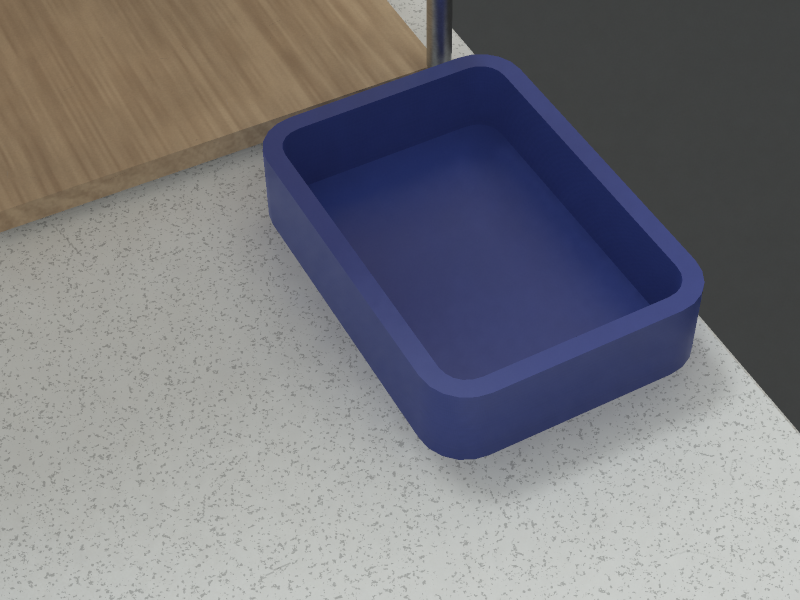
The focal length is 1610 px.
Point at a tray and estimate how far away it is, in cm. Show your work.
Pixel: (480, 253)
Endpoints: (349, 334), (603, 160)
Apparent size = √((603 - 349)² + (334 - 160)²) = 308 px
Physical size ≈ 10.7 cm
Depth = focal length · physical size / apparent size = 1610 · 10.7 / 308 = 55.9 cm
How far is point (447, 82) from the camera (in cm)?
59.0
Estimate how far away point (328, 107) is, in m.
0.576
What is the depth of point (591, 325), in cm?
54.3
